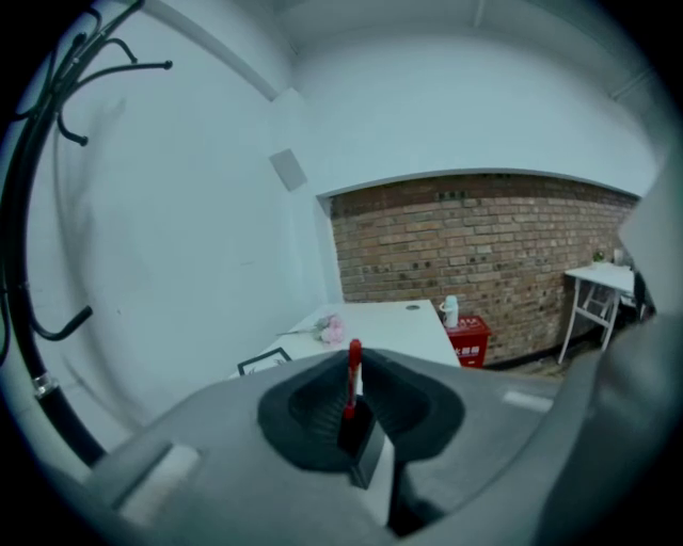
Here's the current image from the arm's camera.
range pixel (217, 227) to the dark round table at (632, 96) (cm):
Dark round table not visible
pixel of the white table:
(396, 323)
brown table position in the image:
No brown table visible
